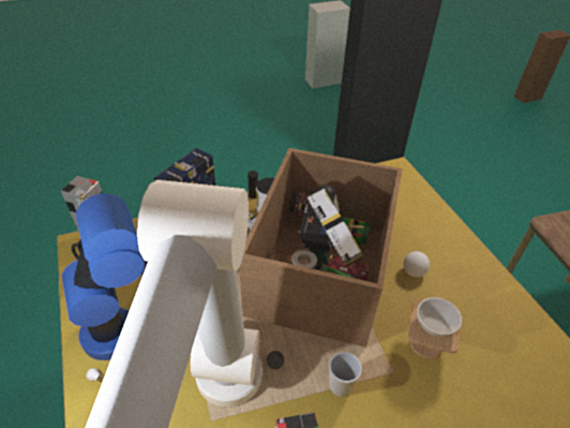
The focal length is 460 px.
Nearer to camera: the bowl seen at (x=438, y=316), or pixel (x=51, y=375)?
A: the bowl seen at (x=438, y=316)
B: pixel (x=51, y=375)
A
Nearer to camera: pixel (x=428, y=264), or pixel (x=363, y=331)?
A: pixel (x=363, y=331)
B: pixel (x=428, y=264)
A
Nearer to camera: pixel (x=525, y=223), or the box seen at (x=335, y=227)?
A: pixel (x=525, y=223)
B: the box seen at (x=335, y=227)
B
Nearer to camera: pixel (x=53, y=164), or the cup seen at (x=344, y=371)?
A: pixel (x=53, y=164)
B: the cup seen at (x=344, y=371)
B
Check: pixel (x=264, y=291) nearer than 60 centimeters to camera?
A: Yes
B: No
B
